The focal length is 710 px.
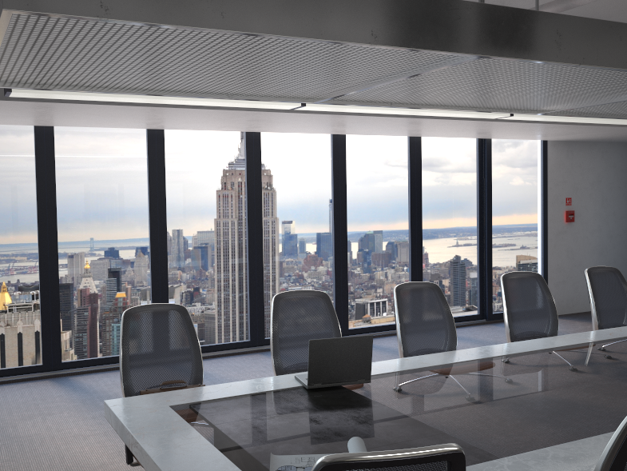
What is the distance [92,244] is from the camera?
7416 millimetres

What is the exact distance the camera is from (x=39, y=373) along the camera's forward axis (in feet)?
23.5

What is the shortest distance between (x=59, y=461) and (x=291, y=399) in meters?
2.17

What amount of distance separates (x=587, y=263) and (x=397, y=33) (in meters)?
9.20

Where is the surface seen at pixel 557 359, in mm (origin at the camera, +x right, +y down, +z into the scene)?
(1523, 774, 4461)

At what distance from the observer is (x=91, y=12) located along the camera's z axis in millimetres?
1966

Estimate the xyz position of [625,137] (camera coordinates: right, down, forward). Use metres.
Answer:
(4.34, -1.36, 9.91)

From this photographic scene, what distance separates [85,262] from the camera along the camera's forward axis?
7396mm

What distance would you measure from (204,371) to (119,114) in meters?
2.81

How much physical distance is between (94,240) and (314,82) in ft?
15.8

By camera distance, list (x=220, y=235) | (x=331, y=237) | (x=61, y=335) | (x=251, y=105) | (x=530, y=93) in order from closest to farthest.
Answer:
1. (x=530, y=93)
2. (x=251, y=105)
3. (x=61, y=335)
4. (x=220, y=235)
5. (x=331, y=237)

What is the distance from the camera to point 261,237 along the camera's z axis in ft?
27.2

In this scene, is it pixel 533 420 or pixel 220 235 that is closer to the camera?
pixel 533 420

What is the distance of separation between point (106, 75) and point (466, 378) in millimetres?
2516

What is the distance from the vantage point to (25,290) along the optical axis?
7.13 metres

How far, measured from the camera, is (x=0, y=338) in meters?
7.04

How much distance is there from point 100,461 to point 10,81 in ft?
9.38

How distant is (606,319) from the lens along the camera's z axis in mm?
5799

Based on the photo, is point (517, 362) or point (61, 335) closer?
point (517, 362)

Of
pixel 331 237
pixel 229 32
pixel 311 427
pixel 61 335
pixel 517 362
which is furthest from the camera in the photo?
pixel 331 237

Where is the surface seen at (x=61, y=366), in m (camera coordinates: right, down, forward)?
(-2.61, 1.36, 7.31)

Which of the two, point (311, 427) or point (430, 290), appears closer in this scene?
point (311, 427)

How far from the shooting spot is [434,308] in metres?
5.05
